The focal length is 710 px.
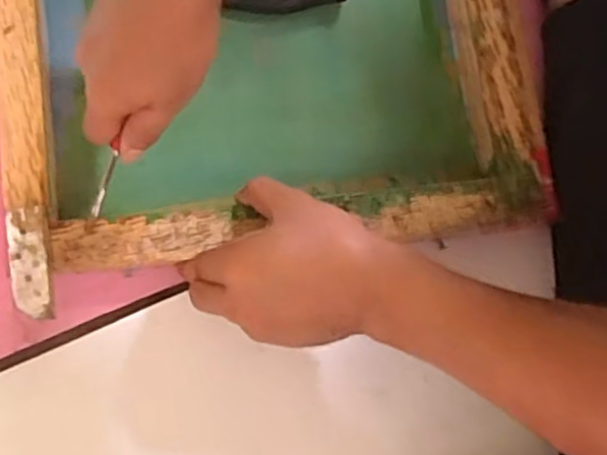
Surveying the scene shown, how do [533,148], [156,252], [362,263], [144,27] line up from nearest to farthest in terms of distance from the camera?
[144,27] < [362,263] < [156,252] < [533,148]

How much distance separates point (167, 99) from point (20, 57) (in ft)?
0.47

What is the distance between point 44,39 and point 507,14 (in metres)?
0.33

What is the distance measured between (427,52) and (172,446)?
1.143 ft

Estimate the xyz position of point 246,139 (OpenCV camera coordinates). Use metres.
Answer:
(-0.043, -0.067, 0.535)

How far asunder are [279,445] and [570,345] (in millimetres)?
218

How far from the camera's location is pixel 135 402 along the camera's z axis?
495 mm

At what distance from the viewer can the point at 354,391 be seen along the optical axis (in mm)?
515

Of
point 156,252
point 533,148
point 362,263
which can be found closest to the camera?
point 362,263

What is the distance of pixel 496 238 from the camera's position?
53.1 cm

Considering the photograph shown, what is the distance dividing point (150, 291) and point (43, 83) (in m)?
0.17

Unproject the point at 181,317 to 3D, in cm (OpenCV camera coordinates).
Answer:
(-8.7, 6.4, 50.1)

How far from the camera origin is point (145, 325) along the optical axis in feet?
1.63

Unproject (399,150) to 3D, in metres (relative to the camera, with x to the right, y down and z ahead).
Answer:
(0.070, -0.058, 0.547)

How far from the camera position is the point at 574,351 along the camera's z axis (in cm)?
37.4

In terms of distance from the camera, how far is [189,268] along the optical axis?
0.47 m

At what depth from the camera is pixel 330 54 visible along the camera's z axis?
54.6 cm

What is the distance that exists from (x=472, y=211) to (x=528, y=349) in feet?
0.46

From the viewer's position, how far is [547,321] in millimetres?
391

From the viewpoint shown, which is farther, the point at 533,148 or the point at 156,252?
the point at 533,148

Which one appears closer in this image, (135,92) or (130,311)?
(135,92)

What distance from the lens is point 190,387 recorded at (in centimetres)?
50.2

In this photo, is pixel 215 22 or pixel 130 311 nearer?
pixel 215 22
